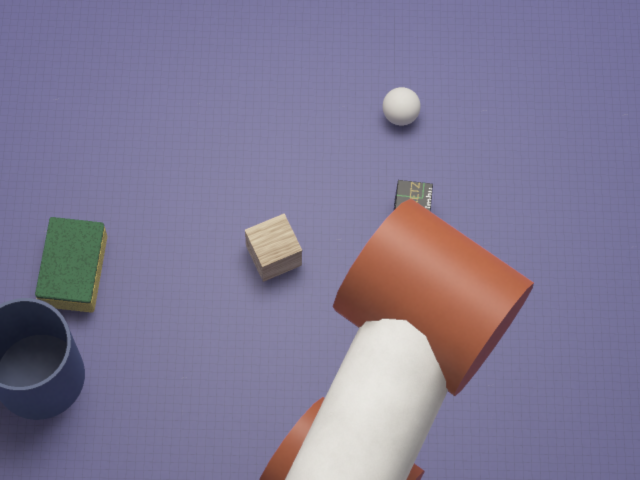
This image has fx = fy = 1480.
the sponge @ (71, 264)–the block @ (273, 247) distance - 0.7 ft
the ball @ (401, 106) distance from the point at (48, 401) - 1.5 ft
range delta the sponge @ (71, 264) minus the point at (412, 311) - 1.5 ft
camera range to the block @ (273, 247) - 4.8 ft
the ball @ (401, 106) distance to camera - 5.0 ft
